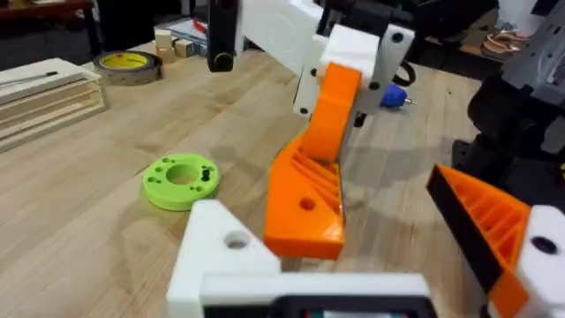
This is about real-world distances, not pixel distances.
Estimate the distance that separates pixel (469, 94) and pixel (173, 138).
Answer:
Approx. 677 mm.
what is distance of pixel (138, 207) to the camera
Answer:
Approx. 361 mm.
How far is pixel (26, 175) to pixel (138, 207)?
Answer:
Approx. 146 mm.
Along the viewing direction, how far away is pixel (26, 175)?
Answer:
Approx. 379 mm.
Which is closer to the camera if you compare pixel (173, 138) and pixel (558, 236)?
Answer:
Pixel (558, 236).
